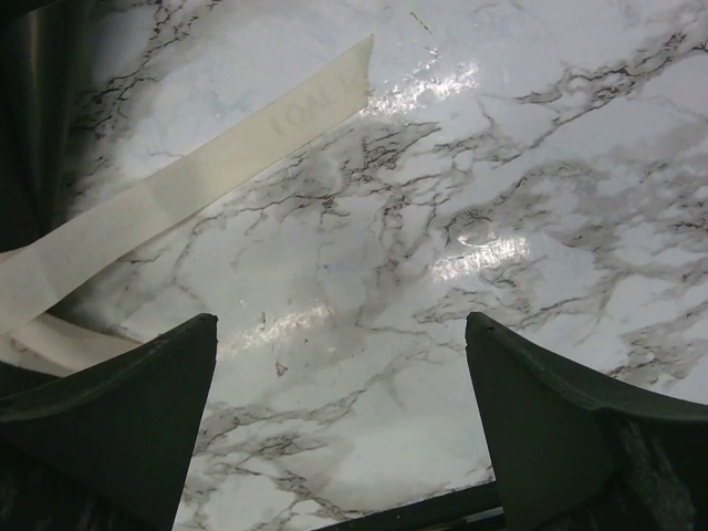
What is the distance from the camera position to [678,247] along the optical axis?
8.99 inches

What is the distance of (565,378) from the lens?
88 millimetres

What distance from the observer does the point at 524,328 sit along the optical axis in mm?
238

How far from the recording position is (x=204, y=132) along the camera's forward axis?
0.704ft

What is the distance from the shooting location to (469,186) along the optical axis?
0.221 metres

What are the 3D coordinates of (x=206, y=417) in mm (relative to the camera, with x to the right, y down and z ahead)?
(-87, 87, 250)

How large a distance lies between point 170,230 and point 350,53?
0.127m

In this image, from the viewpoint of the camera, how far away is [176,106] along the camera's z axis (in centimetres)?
21.2

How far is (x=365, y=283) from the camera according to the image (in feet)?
0.762

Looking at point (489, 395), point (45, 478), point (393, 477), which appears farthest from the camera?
point (393, 477)

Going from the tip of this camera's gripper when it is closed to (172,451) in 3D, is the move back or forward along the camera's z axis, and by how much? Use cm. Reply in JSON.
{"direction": "back", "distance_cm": 3.6}

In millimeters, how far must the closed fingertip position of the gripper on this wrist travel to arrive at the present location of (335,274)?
84

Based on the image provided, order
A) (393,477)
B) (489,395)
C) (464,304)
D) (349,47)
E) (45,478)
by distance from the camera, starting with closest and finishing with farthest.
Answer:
(45,478) → (489,395) → (349,47) → (464,304) → (393,477)

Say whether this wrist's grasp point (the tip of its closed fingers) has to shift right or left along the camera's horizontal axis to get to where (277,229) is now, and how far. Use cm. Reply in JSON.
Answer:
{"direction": "left", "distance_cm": 3.5}

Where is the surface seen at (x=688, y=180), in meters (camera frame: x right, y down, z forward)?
(0.170, -0.045, 0.220)

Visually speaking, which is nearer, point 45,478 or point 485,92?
point 45,478

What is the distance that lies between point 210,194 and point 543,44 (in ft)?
0.586

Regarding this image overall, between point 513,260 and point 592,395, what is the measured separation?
15.9cm

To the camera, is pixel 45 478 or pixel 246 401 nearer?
pixel 45 478

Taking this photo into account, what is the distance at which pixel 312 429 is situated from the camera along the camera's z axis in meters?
0.252

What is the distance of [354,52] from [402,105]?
1.32 inches

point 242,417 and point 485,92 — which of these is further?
point 242,417

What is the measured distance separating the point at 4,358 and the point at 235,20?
0.185 metres

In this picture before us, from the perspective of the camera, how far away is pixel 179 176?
21.8 cm

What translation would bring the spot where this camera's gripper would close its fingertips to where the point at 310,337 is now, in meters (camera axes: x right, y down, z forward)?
(-0.020, 0.019, 0.090)

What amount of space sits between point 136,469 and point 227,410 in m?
0.160

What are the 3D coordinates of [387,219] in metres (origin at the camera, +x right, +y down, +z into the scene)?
(0.016, -0.025, 0.225)
